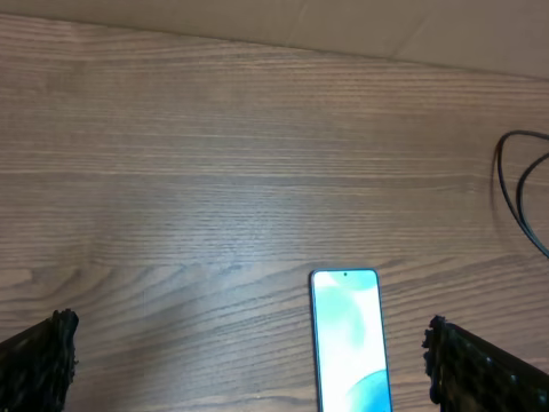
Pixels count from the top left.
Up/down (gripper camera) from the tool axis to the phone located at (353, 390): Down.
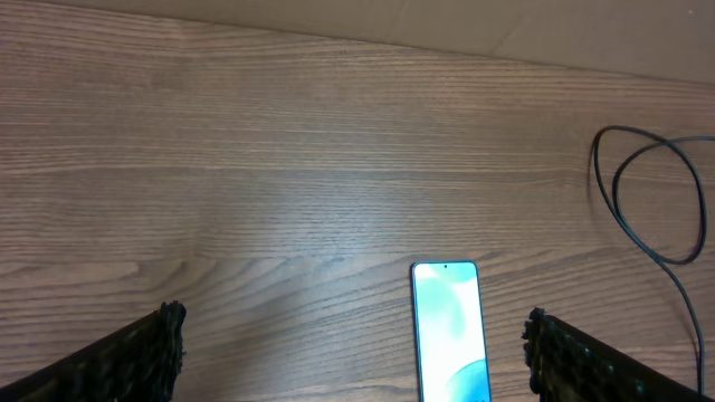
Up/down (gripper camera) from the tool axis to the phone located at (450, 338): Down.
